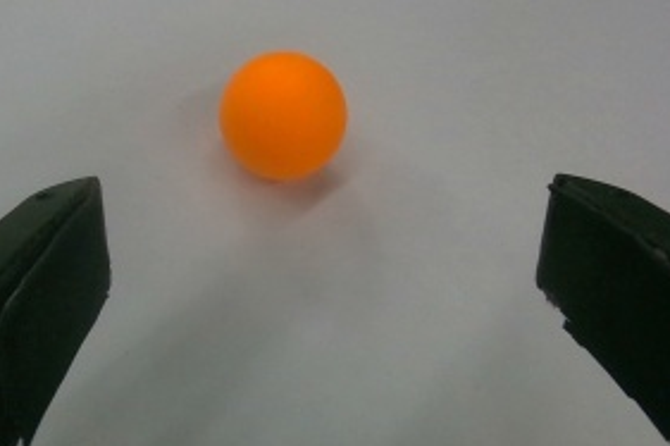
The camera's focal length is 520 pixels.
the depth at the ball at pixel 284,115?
148 mm
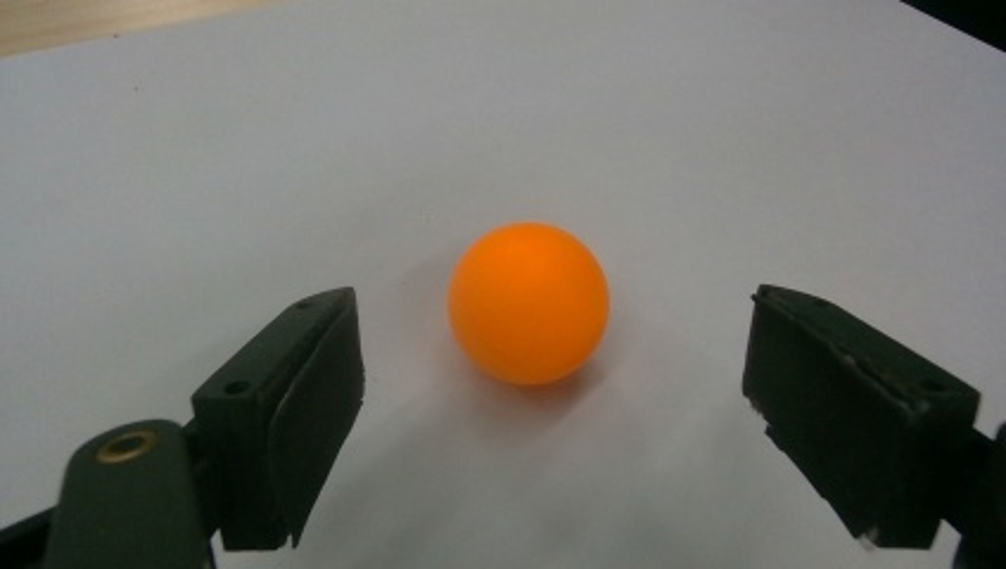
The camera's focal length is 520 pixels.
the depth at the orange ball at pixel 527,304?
113 mm
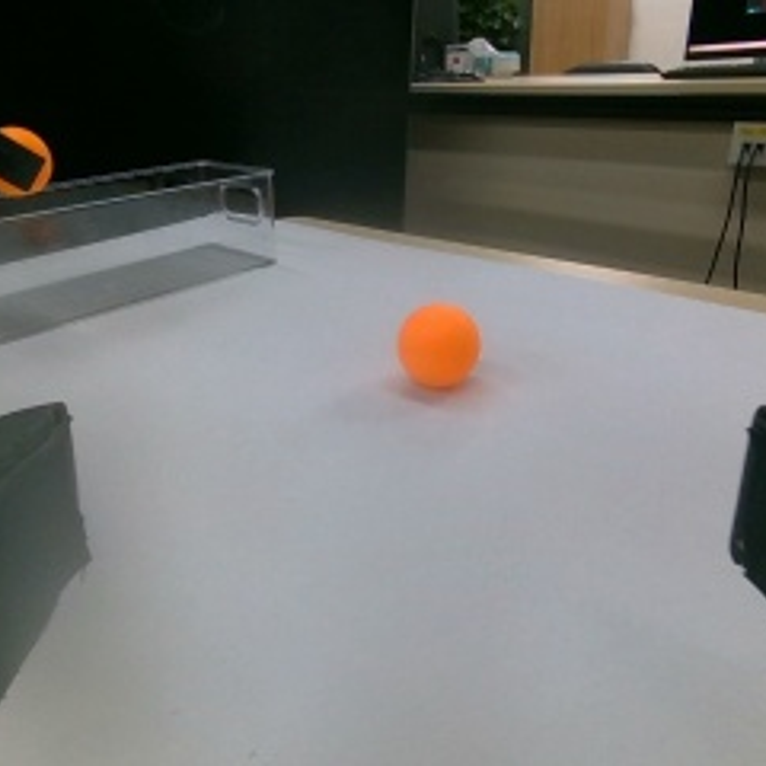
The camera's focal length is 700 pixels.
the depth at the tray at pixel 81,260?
437 mm
